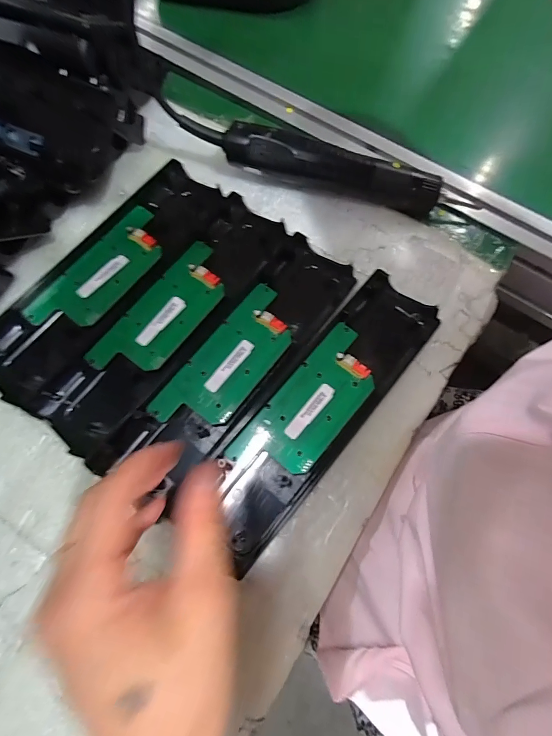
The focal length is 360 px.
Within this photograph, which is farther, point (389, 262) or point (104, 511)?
point (389, 262)

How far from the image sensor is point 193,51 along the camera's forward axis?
0.420 m

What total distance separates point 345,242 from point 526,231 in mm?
176

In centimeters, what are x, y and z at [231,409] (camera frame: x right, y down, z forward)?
(-3.4, 3.1, 27.6)

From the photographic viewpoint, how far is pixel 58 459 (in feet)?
0.906

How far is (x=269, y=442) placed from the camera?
0.870 feet

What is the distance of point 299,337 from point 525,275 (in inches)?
9.80

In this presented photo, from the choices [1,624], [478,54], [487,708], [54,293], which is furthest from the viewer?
[478,54]

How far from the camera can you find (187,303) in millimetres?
303

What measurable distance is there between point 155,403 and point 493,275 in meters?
0.312

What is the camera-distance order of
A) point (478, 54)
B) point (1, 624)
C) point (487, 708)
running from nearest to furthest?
point (487, 708) → point (1, 624) → point (478, 54)

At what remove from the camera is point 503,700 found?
0.126 meters

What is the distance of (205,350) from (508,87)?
884mm

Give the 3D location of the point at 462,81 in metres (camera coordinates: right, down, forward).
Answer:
(0.377, -0.581, 0.733)

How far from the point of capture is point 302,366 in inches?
11.20

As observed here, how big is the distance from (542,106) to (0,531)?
1.120 meters

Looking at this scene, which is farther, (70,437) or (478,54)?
(478,54)

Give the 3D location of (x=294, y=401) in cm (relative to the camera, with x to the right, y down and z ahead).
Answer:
(1.4, 2.6, 27.6)

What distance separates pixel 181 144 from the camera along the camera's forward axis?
36.7 cm

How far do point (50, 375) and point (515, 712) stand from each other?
0.325m

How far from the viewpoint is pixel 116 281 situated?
12.18 inches

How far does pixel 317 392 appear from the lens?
278 mm

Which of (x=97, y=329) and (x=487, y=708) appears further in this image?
(x=97, y=329)
